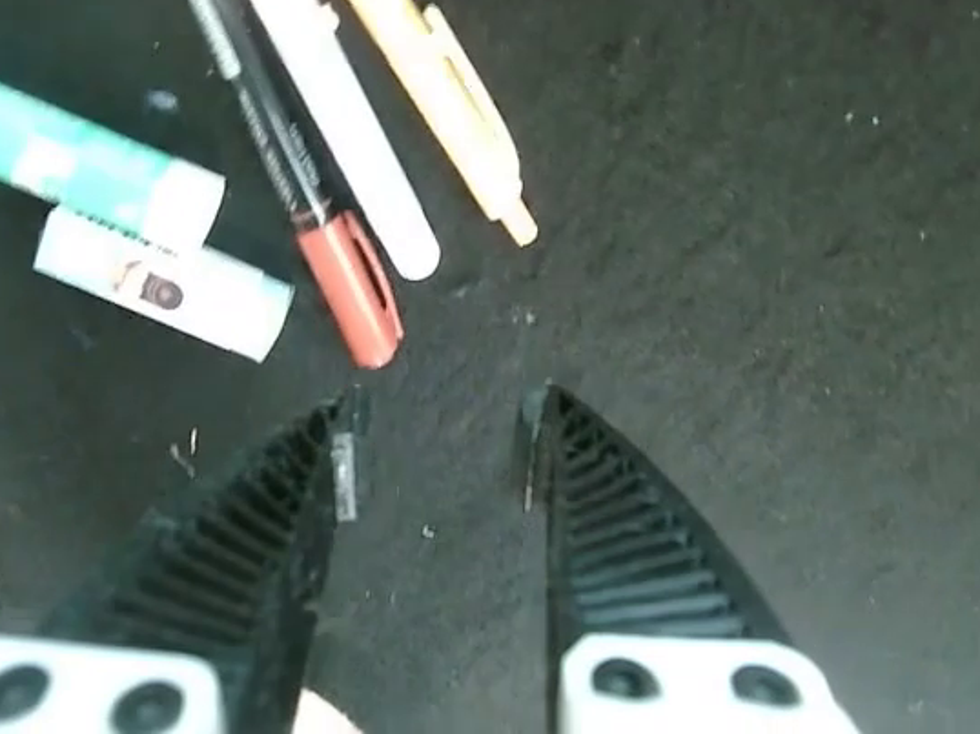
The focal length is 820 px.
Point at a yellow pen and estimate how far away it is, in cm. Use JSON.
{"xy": [407, 62], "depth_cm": 19.1}
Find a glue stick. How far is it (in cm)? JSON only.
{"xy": [26, 141], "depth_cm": 18.7}
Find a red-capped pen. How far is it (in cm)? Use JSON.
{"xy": [270, 133], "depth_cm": 19.6}
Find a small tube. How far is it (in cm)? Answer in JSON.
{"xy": [161, 285], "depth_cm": 20.3}
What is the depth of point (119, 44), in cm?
19.7
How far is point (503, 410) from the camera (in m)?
0.239
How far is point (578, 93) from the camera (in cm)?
20.5
